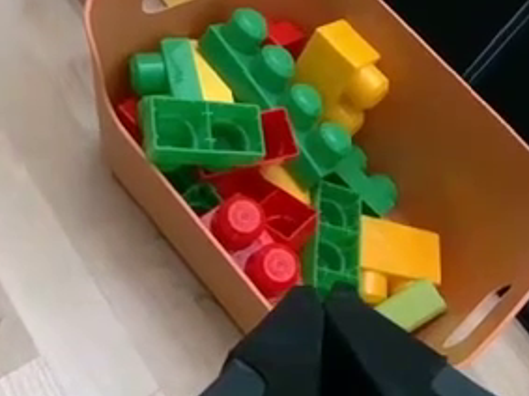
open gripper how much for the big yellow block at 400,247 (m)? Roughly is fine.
~0.04m
